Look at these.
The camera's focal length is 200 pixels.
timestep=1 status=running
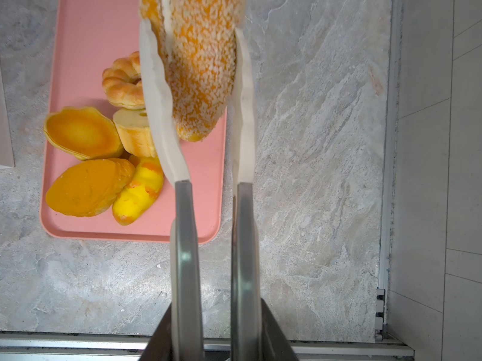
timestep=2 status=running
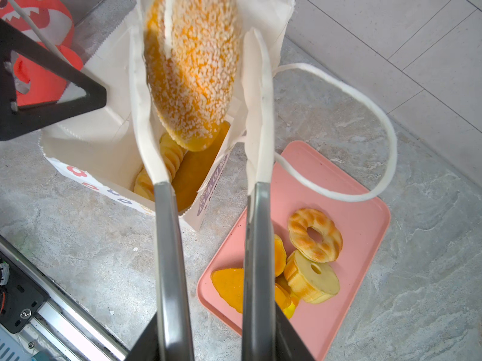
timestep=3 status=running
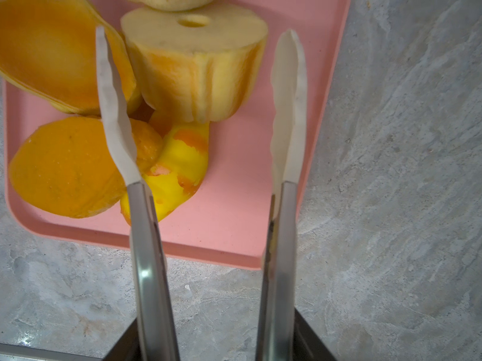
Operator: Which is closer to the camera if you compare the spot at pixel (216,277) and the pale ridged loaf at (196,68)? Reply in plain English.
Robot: The pale ridged loaf at (196,68), by the look of it.
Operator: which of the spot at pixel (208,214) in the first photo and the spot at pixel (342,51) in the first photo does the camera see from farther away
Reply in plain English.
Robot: That would be the spot at pixel (342,51) in the first photo.
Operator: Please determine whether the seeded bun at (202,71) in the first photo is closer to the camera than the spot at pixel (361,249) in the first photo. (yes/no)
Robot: yes
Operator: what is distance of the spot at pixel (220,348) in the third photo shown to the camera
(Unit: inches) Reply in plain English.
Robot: 8.7 inches, roughly.
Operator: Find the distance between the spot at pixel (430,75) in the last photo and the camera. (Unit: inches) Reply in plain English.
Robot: About 8.6 inches from the camera.
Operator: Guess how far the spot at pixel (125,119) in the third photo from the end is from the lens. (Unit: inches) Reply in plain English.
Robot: Looks like 9.9 inches.
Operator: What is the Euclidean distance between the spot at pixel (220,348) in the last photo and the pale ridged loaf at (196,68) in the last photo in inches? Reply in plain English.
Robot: 10.3 inches or so.
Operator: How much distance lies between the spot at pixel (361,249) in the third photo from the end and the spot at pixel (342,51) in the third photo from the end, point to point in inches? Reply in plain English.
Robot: Estimated: 13.4 inches.
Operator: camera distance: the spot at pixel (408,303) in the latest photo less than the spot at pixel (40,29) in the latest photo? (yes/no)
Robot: no
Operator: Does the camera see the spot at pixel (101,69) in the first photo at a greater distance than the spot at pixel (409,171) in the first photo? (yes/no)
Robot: no
